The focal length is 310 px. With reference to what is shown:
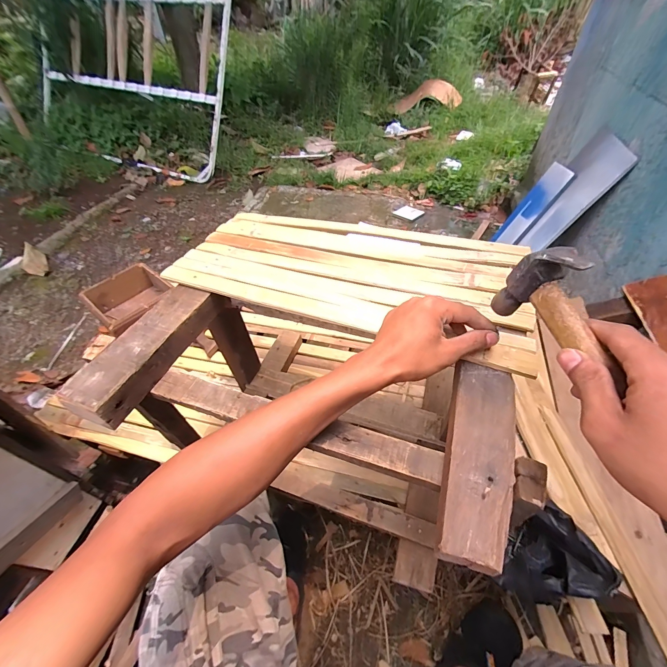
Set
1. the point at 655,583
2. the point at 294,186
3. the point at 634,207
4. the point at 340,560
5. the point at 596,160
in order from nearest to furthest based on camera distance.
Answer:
1. the point at 655,583
2. the point at 340,560
3. the point at 634,207
4. the point at 596,160
5. the point at 294,186

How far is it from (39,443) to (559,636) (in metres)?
1.19

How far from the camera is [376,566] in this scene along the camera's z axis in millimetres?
788

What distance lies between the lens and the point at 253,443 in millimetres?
275

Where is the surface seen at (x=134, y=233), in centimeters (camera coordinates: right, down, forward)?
(-129.1, -65.2, 202.9)

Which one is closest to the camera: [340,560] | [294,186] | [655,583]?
[655,583]

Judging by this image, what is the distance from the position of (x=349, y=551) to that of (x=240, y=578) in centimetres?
48.8

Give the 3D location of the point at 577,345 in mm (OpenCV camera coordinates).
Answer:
(181, 9, 233)

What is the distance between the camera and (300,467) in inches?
25.21

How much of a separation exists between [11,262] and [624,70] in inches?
121.55

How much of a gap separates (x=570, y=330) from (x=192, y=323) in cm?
41.3

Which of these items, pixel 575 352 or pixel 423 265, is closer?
pixel 575 352

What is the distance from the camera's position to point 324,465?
0.63m

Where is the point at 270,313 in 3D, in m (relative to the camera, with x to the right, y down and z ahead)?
(-0.099, -0.032, 0.490)

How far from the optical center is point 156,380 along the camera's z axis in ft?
1.27

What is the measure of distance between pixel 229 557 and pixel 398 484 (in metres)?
0.34

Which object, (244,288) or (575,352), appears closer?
(575,352)

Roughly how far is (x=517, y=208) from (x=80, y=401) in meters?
1.65

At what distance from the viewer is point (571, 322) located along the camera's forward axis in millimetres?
235

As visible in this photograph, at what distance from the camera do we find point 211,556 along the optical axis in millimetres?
410

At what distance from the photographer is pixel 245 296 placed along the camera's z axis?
0.42 meters

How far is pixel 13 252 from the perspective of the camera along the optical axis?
2.03 metres

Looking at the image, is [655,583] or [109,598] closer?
[109,598]
